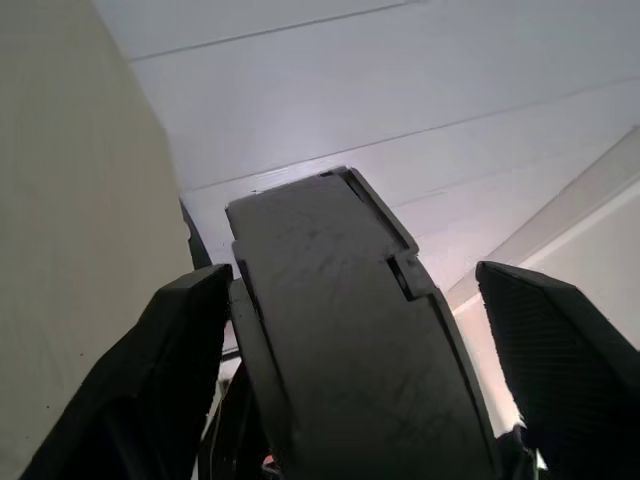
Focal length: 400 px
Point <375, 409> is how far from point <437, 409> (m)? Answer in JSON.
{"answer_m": 0.012}
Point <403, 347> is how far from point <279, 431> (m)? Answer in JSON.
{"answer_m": 0.029}
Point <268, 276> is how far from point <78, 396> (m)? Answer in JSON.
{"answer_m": 0.042}
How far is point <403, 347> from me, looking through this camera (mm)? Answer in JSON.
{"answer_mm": 79}
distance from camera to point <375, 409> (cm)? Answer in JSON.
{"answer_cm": 7.4}
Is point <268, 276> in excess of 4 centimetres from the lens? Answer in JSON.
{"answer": true}
